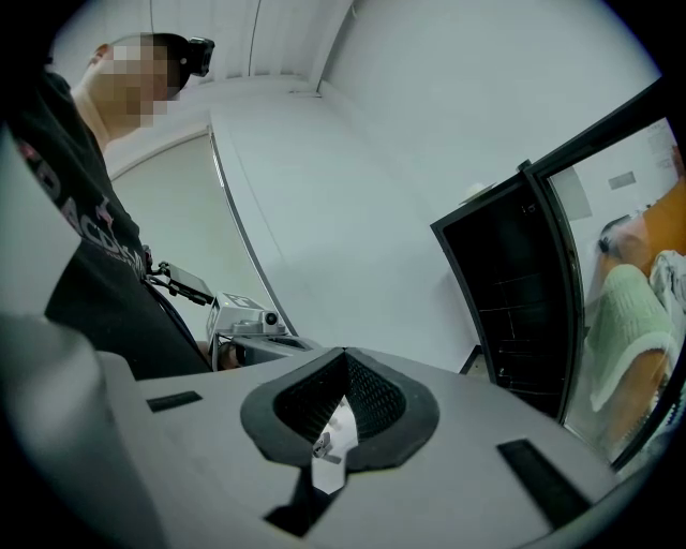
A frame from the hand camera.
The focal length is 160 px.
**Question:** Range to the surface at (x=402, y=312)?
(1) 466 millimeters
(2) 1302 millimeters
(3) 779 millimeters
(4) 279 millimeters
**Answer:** 3

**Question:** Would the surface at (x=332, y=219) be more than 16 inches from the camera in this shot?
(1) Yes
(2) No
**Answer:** 1

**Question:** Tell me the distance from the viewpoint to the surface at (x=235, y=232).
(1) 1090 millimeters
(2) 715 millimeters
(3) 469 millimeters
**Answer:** 2

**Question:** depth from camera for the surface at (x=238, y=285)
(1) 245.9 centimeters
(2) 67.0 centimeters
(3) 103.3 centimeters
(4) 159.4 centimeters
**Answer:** 2

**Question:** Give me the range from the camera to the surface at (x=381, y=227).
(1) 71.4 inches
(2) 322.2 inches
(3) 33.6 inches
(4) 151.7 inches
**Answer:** 3

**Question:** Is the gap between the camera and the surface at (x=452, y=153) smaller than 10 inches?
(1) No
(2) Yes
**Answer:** 1

